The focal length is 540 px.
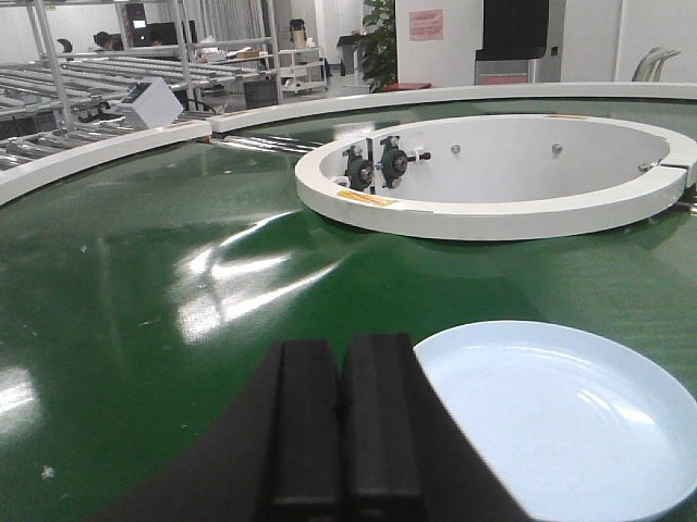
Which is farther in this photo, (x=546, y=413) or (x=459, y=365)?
(x=459, y=365)

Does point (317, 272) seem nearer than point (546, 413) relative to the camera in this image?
No

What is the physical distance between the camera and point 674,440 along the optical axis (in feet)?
1.001

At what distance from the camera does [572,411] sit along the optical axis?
34.1 cm

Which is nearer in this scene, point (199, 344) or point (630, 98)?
point (199, 344)

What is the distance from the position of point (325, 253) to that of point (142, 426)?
0.294 metres

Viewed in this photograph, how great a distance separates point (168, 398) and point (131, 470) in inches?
2.65

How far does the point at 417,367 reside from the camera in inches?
4.13

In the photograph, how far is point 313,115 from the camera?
154.0 centimetres

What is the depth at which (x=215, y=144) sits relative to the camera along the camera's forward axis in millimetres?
1268

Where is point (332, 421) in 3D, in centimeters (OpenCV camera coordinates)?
(-0.1, 3.1, 9.2)

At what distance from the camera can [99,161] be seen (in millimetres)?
1128

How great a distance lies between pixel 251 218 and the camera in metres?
0.754

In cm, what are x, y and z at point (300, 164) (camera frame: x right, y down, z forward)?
(-6.2, -11.9, 86.3)

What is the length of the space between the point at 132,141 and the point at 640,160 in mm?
1009

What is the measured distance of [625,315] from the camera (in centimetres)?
44.3
